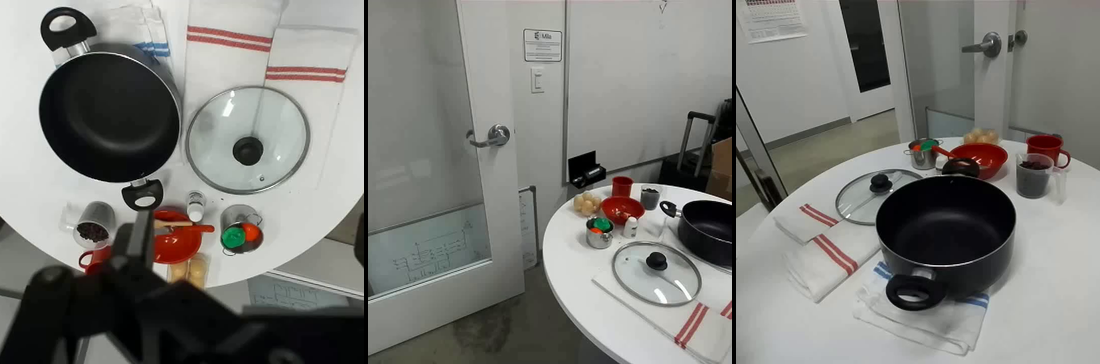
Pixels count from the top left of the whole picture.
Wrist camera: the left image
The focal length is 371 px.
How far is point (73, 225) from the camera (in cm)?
89.5
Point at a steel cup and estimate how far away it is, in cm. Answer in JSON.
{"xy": [234, 214], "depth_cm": 85.1}
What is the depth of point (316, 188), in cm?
82.5
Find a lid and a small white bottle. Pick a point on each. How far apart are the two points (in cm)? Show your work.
Lid: pixel (248, 140), depth ≈ 73.2 cm
Small white bottle: pixel (195, 207), depth ≈ 80.1 cm
Offset in the image plane ≈ 17.2 cm
Depth offset = 80.1 − 73.2 = 6.9 cm
Total distance = √(offset in the image plane² + depth offset²) = √(17.2² + 6.9²) = 18.5 cm
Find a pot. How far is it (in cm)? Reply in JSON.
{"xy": [110, 116], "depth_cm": 73.4}
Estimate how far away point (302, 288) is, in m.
1.60
